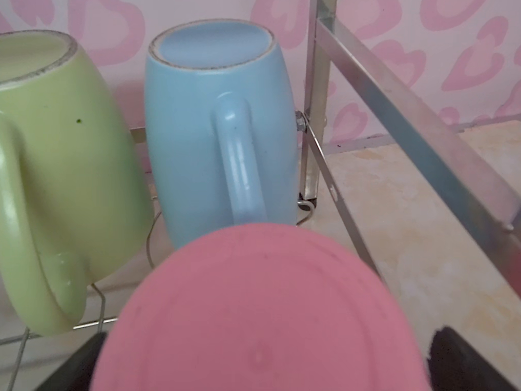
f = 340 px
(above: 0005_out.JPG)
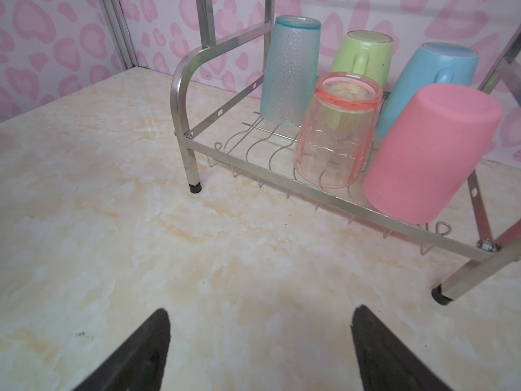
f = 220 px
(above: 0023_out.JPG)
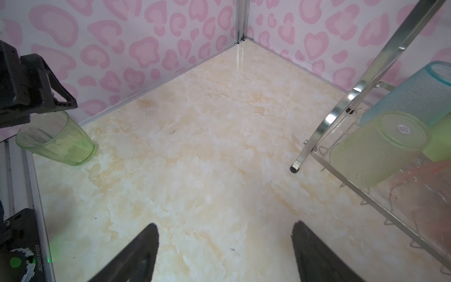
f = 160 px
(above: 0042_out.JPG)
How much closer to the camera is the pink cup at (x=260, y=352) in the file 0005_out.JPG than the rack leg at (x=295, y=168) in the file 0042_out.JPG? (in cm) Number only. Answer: 25
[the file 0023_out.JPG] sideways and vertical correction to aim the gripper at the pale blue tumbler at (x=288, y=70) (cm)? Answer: 4 to the right and 9 up
